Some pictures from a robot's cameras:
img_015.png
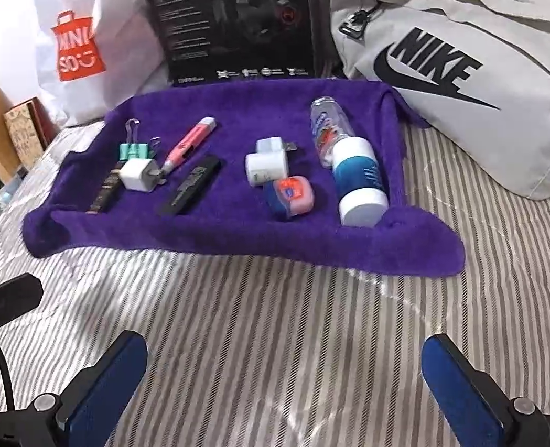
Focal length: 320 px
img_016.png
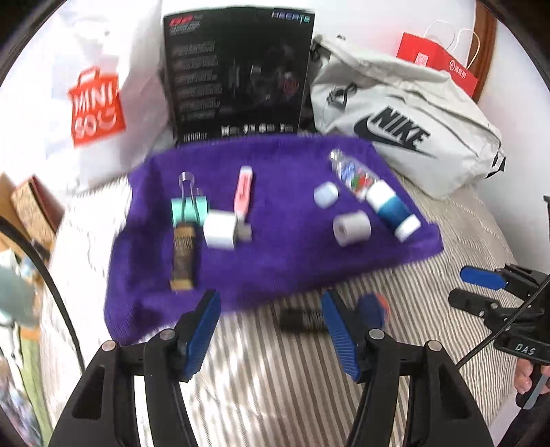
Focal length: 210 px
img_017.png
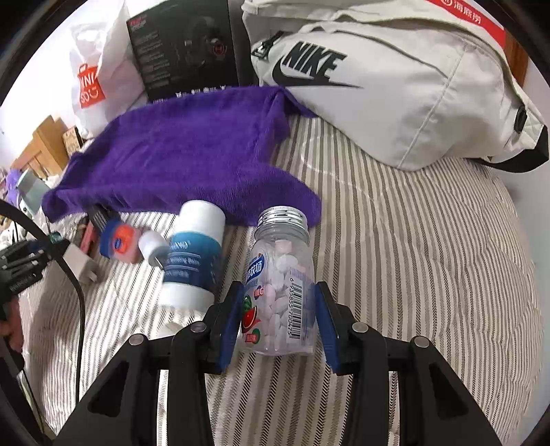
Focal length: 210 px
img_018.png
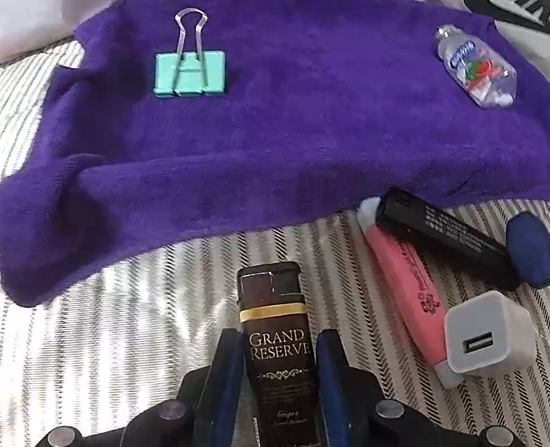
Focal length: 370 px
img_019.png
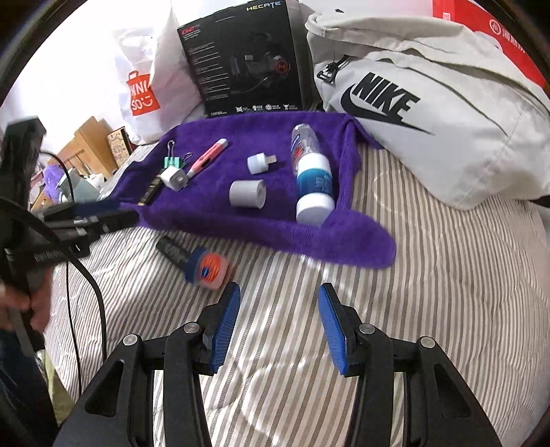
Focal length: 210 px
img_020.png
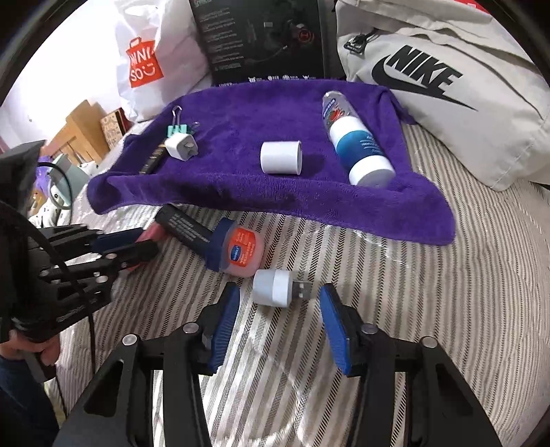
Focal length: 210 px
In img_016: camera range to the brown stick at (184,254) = 190 millimeters
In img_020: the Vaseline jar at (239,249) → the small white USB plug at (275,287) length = 34 millimeters
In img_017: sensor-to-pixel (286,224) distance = 124 millimeters
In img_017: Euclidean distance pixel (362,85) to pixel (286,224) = 155 millimeters
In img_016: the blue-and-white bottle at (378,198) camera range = 231 millimeters
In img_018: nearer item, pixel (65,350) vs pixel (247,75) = Pixel (65,350)
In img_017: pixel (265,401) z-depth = 98 millimeters
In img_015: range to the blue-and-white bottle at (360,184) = 220 millimeters
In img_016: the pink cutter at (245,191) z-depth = 239 millimeters
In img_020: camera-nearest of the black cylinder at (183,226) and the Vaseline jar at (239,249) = The Vaseline jar
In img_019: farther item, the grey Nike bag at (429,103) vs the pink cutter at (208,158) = The pink cutter
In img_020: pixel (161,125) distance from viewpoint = 258 millimeters
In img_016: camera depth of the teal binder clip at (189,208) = 215 millimeters
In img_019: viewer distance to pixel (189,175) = 278 millimeters
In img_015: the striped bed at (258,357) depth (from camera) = 193 millimeters
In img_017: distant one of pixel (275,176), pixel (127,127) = Pixel (127,127)
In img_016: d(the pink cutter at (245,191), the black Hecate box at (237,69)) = 189 millimeters
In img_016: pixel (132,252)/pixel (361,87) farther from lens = Pixel (361,87)
